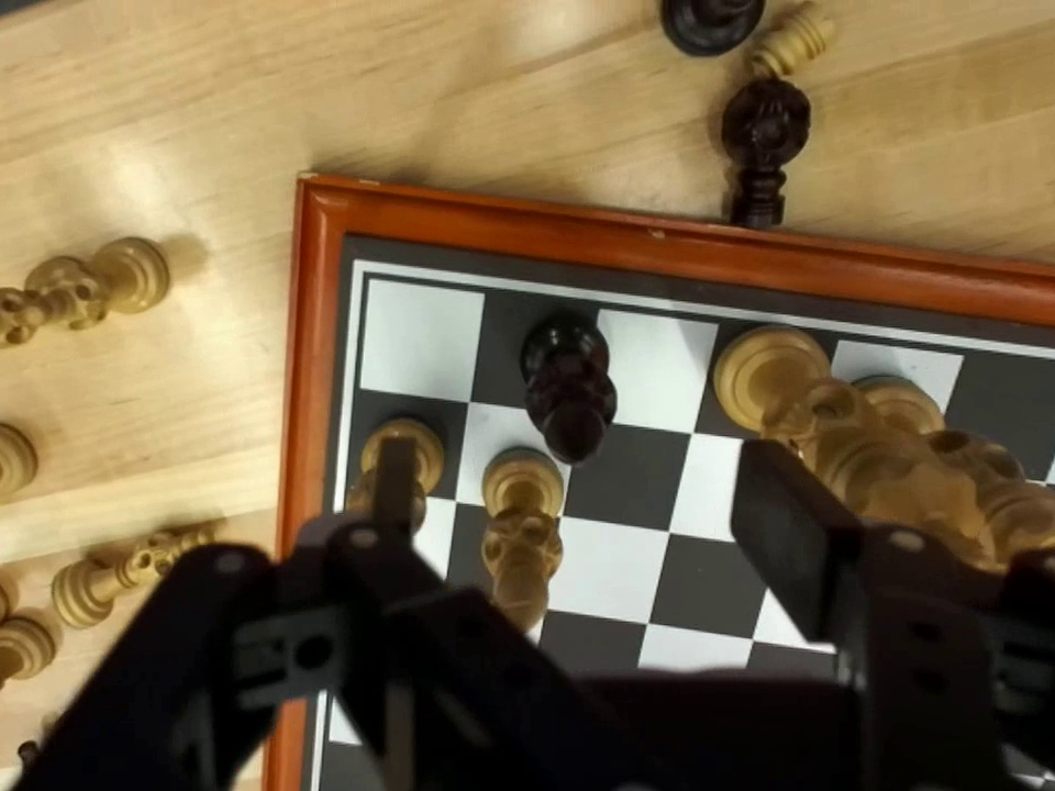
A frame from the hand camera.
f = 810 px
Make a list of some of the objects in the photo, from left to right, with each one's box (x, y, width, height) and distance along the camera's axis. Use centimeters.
light wooden chess piece: [25, 237, 145, 93], 29.3 cm
light wooden chess piece: [52, 530, 160, 100], 33.0 cm
light wooden chess piece: [481, 449, 83, 183], 24.2 cm
dark wooden chess piece: [521, 313, 96, 152], 22.8 cm
light wooden chess piece: [713, 327, 283, 241], 25.5 cm
dark wooden chess piece: [721, 79, 90, 150], 24.8 cm
light wooden chess piece: [749, 0, 88, 79], 24.6 cm
light wooden chess piece: [854, 376, 91, 59], 26.0 cm

